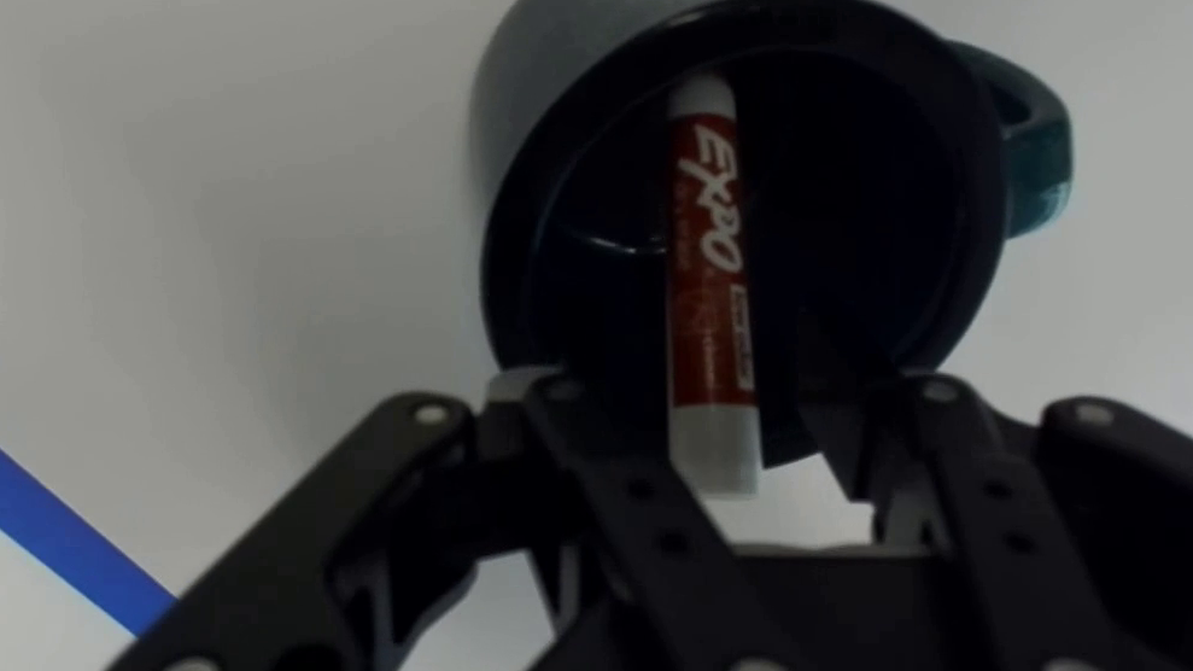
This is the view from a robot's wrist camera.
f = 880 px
(1) The red marker at (x=705, y=284) width in centimeters? Tell me briefly.
Solution: Around 1.6 centimetres, I'd say.
(2) Along whichever side is longest, how long is the red marker at (x=705, y=284) in centimeters? Answer in a sentence.
Solution: It comes to about 7.8 centimetres.
